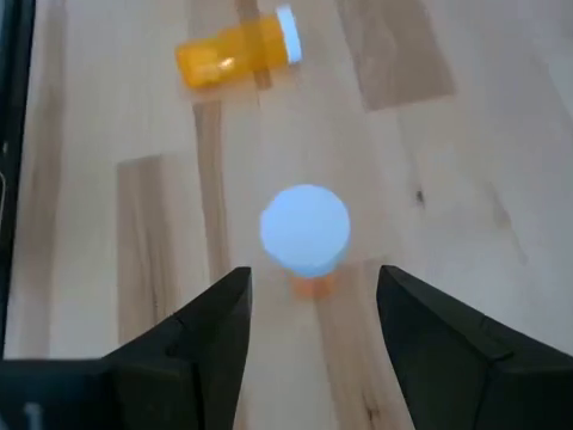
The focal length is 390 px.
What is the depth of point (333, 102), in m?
0.195
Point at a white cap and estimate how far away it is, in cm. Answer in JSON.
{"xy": [305, 227], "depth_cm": 11.0}
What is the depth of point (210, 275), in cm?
17.4
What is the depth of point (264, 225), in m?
0.112
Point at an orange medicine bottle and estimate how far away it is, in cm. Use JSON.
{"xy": [254, 47], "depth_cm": 19.9}
